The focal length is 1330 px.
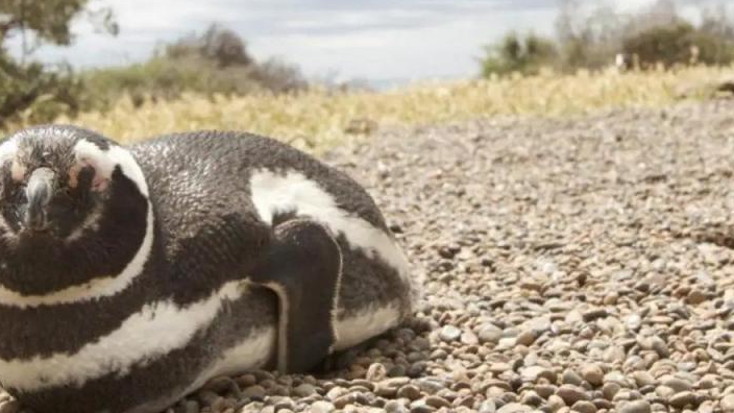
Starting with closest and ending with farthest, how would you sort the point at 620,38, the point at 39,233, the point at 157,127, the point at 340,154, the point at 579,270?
1. the point at 39,233
2. the point at 579,270
3. the point at 340,154
4. the point at 157,127
5. the point at 620,38

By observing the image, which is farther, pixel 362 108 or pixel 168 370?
pixel 362 108

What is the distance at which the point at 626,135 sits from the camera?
369 inches

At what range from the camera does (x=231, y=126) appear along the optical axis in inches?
420

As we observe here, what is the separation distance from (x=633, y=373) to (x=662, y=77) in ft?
31.0

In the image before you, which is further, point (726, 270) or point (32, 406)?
point (726, 270)

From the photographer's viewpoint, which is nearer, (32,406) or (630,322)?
(32,406)

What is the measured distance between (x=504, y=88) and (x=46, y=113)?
15.7 ft

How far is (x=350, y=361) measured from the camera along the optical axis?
4.28 metres

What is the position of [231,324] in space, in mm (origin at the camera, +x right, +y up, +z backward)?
(-386, -338, -3832)

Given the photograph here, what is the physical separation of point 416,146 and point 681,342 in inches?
197

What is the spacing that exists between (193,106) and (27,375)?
27.4 feet

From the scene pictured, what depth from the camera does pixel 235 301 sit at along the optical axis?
12.6 ft

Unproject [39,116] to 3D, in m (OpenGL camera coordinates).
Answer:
(-3.41, 0.94, -13.96)

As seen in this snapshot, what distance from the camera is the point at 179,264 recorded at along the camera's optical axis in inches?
145

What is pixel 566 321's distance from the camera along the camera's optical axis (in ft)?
15.1

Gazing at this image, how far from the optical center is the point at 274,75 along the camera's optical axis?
2054cm

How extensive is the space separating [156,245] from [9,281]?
394 mm

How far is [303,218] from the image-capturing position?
4.01 meters

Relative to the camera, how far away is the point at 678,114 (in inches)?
402

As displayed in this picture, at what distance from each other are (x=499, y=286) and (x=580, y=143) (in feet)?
13.2

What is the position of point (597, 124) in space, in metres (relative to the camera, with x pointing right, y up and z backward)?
(1.75, 0.62, -10.00)

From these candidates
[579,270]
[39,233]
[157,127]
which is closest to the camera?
[39,233]
